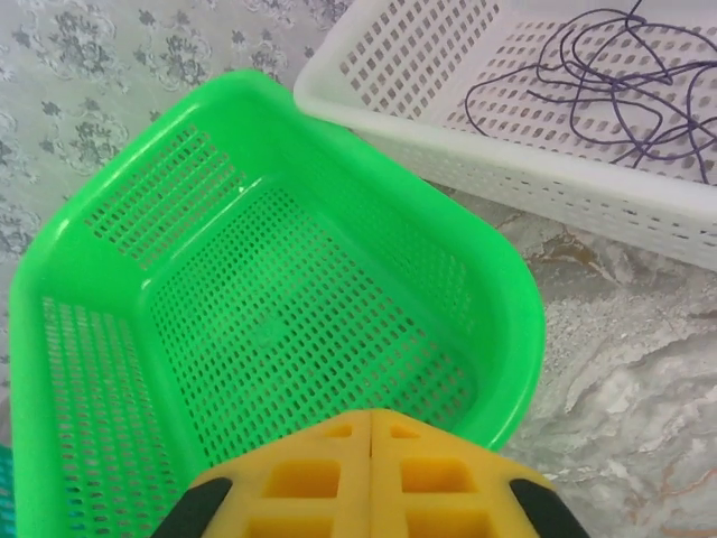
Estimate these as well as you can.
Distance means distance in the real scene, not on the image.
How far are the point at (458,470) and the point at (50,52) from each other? Roughly 45.3 cm.
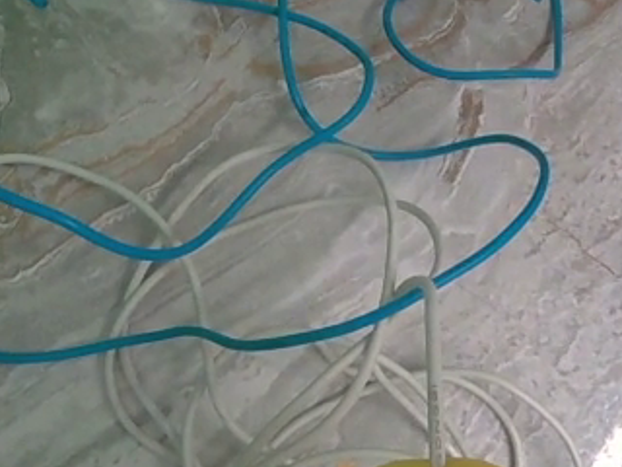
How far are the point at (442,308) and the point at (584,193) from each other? Roughly 4.5 cm.
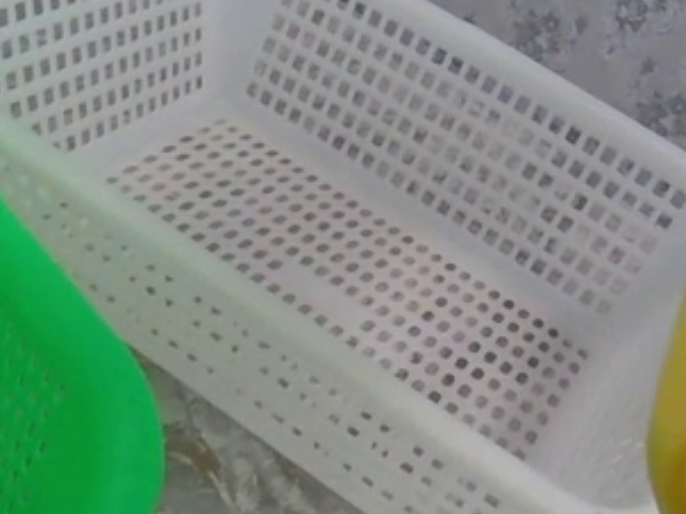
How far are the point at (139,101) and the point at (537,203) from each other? Roughly 22.1 cm.
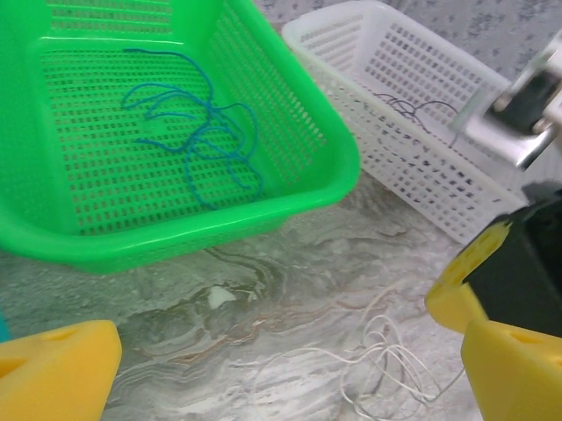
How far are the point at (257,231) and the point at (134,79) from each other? Roughly 23.9 cm.
